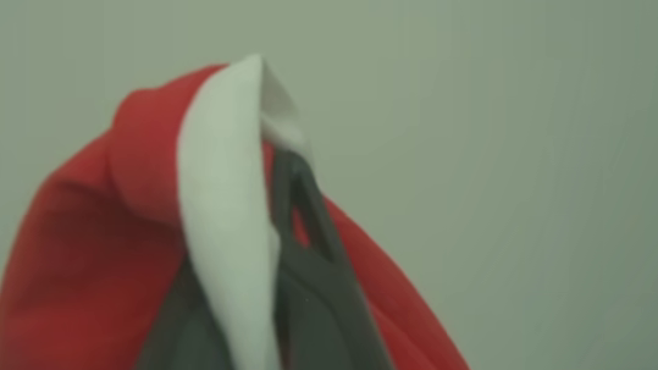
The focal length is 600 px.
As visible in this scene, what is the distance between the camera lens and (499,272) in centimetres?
51.2

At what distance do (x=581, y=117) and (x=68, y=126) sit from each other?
15.68 inches

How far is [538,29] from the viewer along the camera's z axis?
0.469m

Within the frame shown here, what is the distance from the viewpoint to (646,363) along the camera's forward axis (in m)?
0.608

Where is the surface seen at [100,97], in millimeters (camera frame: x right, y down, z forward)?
(-145, -56, 370)

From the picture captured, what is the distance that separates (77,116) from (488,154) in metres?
0.309

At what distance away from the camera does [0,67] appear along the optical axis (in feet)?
1.125

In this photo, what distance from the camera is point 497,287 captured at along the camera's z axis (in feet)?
1.690

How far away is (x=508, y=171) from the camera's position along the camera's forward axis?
491 mm

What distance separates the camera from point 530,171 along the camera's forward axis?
499 millimetres

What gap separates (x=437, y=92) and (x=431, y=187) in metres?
0.074

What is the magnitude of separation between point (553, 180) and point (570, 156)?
24 mm

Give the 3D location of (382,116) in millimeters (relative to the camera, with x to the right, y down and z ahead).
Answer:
(40, -51, 441)

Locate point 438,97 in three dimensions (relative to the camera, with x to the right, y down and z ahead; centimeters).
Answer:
(8.3, -6.7, 45.4)

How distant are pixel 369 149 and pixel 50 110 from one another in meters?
0.221

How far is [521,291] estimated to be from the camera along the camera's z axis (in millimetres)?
526

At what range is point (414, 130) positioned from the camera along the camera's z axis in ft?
1.485

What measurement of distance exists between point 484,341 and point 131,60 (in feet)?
1.210
